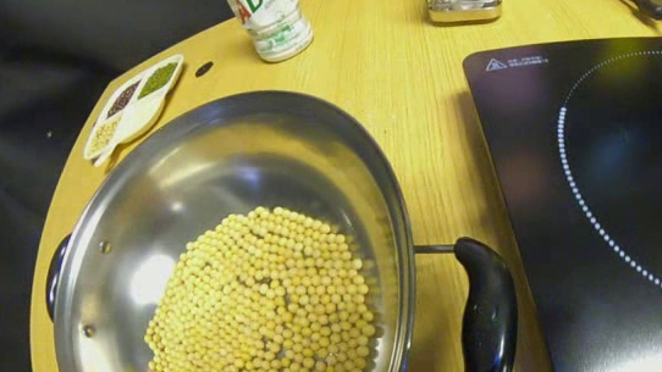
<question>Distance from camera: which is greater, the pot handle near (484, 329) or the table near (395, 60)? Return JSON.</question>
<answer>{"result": "table"}</answer>
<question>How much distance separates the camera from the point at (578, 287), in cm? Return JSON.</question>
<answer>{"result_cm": 13.0}</answer>
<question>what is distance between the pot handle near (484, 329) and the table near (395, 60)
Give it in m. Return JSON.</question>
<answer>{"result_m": 0.305}</answer>
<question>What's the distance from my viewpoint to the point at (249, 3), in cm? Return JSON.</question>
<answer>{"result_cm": 35.6}</answer>
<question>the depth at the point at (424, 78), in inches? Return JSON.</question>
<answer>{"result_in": 12.4}</answer>
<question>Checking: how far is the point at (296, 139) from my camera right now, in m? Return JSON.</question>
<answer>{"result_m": 0.236}</answer>
